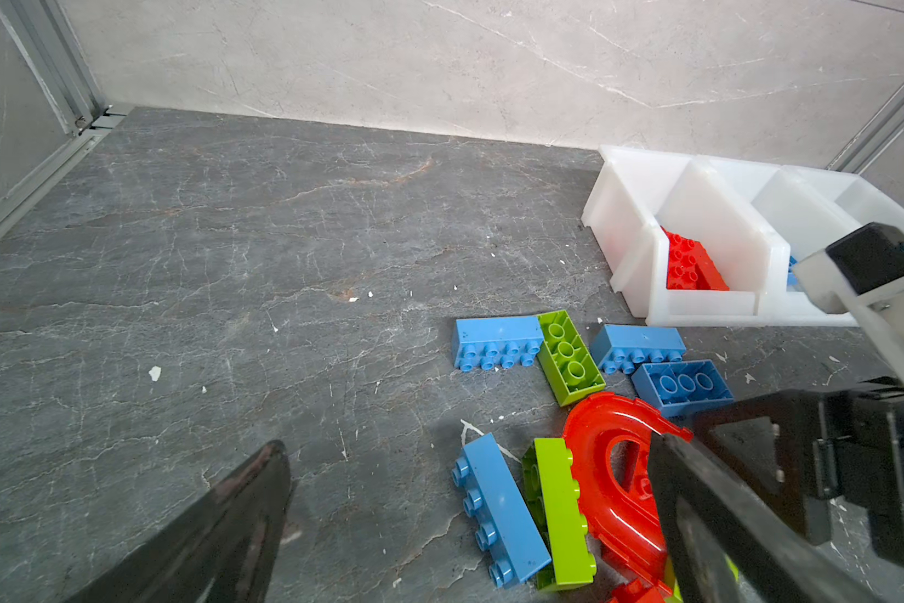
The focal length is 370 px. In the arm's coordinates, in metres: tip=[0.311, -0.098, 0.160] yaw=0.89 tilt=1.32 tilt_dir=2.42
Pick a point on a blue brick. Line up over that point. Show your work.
Blue brick: at (498, 508)
Going straight down, the gripper lands at: (428, 588)
Offset right in the picture ≈ 0.032 m
Offset up in the picture ≈ 0.025 m
Picture right, in the arm's axes = (cos(yaw), sin(yaw)) = (cos(0.89), sin(0.89)) = (0.629, 0.777)
Picture up, in the arm's axes = (-sin(yaw), cos(yaw)) = (-0.777, 0.629)
Move = offset right × picture right + offset up × picture up = 0.032 × (0.629, 0.777) + 0.025 × (-0.777, 0.629) = (0.001, 0.041) m
Target = tip + move = (0.311, -0.098) + (0.001, 0.041) = (0.312, -0.057) m
Distance to move = √(0.001² + 0.041²) = 0.041 m
Lined up already (within 0.02 m)? 0.041 ≥ 0.02, so no
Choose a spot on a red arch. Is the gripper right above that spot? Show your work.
Red arch: at (609, 458)
Going straight down, the gripper lands at: (428, 588)
Offset right in the picture ≈ 0.109 m
Offset up in the picture ≈ 0.058 m
Picture right, in the arm's axes = (cos(yaw), sin(yaw)) = (cos(0.89), sin(0.89)) = (0.629, 0.777)
Picture up, in the arm's axes = (-sin(yaw), cos(yaw)) = (-0.777, 0.629)
Move = offset right × picture right + offset up × picture up = 0.109 × (0.629, 0.777) + 0.058 × (-0.777, 0.629) = (0.023, 0.121) m
Target = tip + move = (0.311, -0.098) + (0.023, 0.121) = (0.334, 0.023) m
Distance to move = √(0.023² + 0.121²) = 0.123 m
Lined up (within 0.02 m)? 0.123 ≥ 0.02, so no
